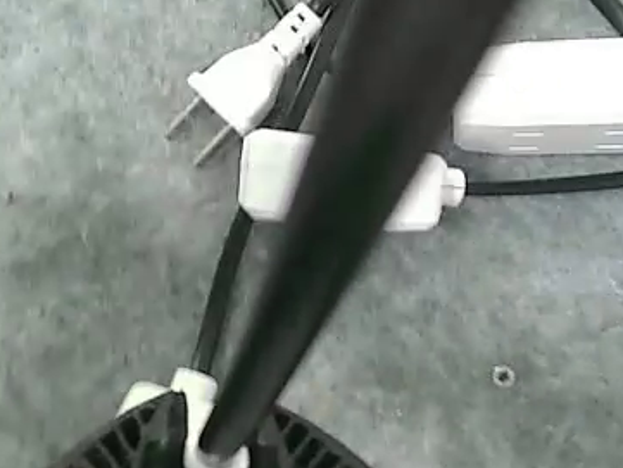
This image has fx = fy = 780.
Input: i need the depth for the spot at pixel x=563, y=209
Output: Roughly 8.8 inches from the viewpoint.
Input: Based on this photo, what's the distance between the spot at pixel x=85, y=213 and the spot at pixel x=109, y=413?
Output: approx 2.4 inches
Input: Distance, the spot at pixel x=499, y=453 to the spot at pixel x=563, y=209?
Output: Roughly 2.7 inches in a straight line.
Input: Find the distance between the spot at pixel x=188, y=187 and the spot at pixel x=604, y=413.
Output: The distance is about 5.1 inches.
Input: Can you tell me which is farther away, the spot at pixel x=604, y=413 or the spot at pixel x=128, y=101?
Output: Farther: the spot at pixel x=128, y=101
